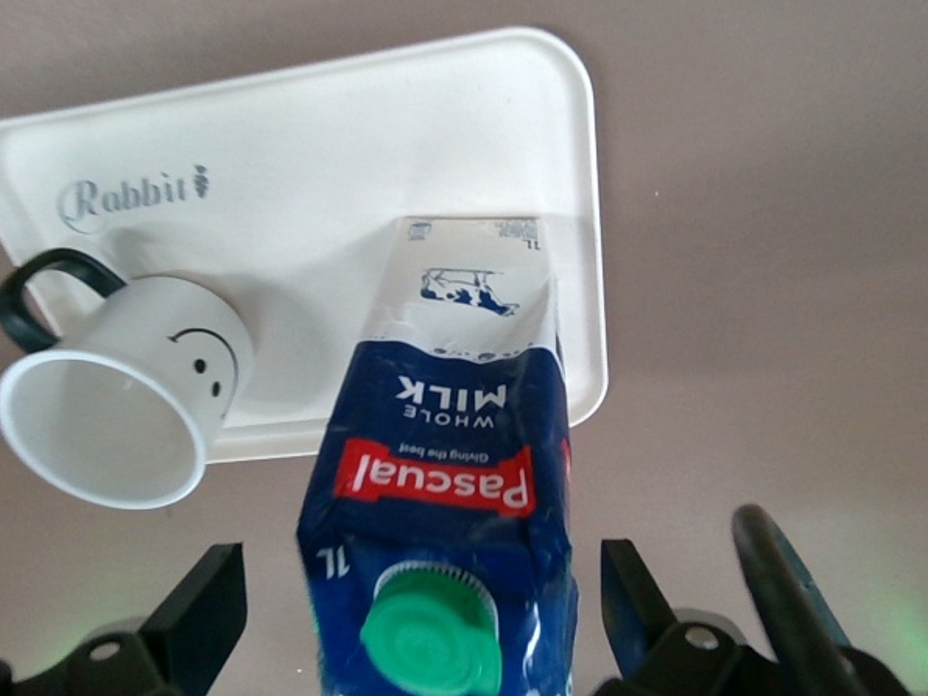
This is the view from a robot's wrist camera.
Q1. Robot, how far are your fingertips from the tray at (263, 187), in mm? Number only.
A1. 209

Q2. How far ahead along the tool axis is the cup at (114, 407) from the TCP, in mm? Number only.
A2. 151

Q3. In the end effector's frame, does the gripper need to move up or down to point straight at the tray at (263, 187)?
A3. up

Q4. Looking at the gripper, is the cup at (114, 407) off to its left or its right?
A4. left

